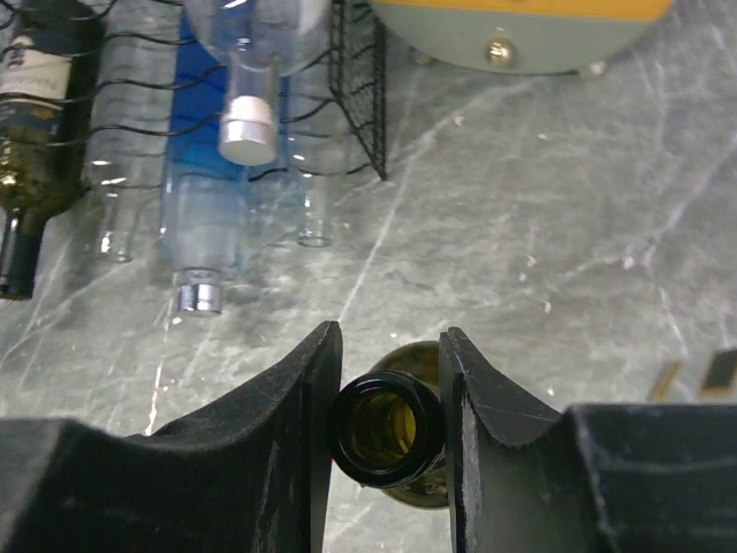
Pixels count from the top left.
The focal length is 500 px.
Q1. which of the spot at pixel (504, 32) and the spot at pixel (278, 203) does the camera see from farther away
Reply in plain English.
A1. The spot at pixel (278, 203) is more distant.

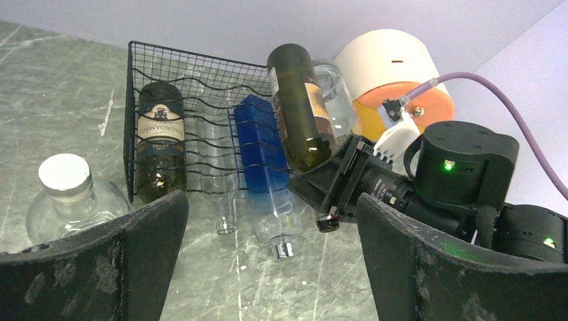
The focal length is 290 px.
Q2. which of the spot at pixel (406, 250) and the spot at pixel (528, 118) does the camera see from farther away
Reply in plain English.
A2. The spot at pixel (528, 118) is more distant.

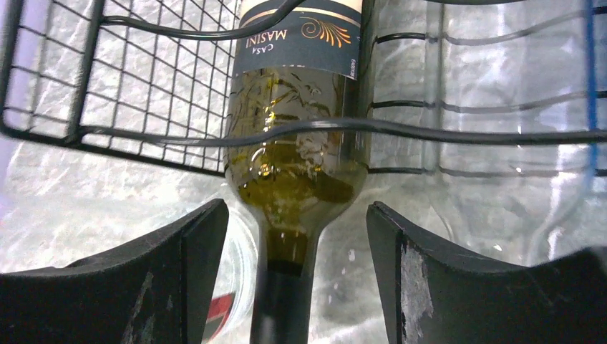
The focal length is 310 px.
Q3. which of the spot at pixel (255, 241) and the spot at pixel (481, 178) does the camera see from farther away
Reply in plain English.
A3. The spot at pixel (255, 241) is more distant.

